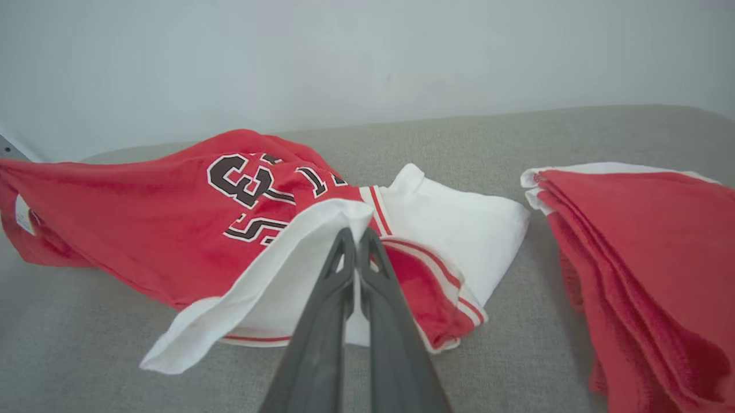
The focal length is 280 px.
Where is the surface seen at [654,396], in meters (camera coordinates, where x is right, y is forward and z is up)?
(0.129, 0.117, -0.086)

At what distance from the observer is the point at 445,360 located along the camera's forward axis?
0.168 m

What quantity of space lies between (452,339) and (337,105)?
459 mm

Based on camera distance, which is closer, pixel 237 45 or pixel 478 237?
pixel 478 237

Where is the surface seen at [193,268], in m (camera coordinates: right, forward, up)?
(-0.136, 0.218, -0.048)

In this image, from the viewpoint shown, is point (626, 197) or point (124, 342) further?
point (124, 342)

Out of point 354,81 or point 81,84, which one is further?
point 81,84

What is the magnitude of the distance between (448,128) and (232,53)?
0.402 meters

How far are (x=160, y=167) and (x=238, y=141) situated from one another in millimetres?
87

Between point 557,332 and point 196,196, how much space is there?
30.4 centimetres

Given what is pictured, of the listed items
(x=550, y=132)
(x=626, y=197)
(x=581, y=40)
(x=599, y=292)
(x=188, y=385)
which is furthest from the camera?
(x=581, y=40)

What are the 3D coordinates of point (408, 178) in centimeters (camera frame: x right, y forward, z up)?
(3.7, 25.7, 2.6)

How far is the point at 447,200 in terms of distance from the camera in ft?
0.793

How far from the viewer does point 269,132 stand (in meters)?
0.590

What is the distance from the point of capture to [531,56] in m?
0.416

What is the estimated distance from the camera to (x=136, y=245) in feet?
0.762

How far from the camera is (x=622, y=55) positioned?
0.394 meters

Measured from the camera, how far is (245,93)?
1.748ft

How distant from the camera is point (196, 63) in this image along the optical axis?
0.501 m

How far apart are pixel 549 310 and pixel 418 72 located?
404 millimetres

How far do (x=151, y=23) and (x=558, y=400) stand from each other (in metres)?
0.706

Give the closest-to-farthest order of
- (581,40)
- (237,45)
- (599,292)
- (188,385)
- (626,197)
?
(599,292)
(626,197)
(188,385)
(581,40)
(237,45)

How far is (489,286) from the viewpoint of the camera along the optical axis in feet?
0.610
